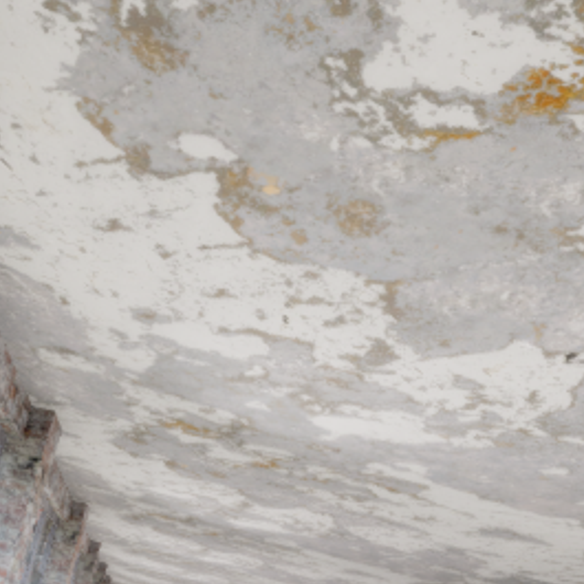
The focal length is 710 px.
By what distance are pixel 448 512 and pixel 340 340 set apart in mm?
3403

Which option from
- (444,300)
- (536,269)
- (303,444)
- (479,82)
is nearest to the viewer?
(479,82)

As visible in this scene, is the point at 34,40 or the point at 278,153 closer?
the point at 34,40

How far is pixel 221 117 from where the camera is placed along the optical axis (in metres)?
2.32

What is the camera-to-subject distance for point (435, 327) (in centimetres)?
335

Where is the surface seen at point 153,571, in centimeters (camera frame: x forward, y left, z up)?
(1697, 356, -715)

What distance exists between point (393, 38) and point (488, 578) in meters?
8.45

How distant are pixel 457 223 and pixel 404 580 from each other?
905 cm

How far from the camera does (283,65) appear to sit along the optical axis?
210 centimetres

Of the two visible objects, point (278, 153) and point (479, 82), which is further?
point (278, 153)

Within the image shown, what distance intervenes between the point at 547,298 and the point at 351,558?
7.45 metres

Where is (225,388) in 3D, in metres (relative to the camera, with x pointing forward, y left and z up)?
(4.49, 0.45, -0.64)

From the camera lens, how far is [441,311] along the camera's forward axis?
3.21 meters

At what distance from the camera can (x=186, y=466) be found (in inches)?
256

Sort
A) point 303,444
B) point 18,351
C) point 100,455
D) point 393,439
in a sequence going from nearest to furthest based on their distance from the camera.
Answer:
1. point 18,351
2. point 393,439
3. point 303,444
4. point 100,455

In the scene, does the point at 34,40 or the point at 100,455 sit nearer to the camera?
the point at 34,40

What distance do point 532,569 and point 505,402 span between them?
4.90 metres

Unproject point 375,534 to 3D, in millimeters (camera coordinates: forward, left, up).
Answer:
(7754, -888, -2713)

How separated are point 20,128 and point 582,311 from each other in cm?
231

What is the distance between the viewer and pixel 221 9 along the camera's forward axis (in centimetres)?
196

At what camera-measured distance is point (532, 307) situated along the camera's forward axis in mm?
3076

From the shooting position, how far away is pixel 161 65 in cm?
216

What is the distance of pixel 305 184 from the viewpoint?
101 inches
